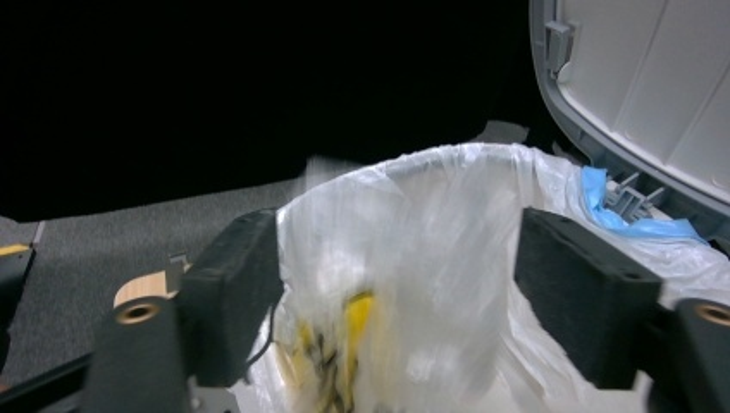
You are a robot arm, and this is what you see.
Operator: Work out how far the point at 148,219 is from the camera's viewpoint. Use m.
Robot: 1.321 m
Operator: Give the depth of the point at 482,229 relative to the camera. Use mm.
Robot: 272 mm
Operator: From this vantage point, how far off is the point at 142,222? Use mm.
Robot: 1322 mm
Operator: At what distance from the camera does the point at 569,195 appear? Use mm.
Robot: 215 mm
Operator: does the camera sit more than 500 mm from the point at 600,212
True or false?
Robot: false
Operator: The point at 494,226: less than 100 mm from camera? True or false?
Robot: false
